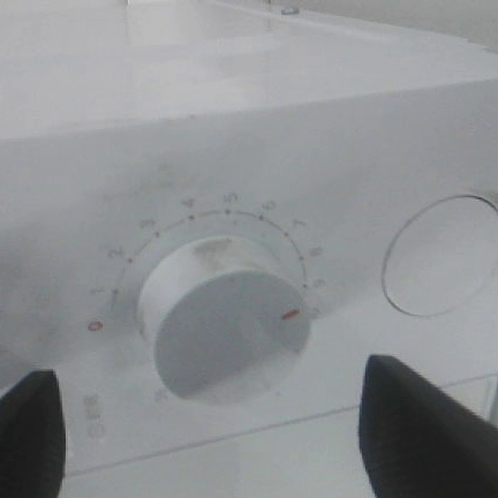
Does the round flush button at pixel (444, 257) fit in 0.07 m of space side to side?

Yes

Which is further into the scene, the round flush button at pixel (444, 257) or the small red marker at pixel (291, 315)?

round flush button

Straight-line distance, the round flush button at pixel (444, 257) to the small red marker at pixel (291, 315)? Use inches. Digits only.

2.0

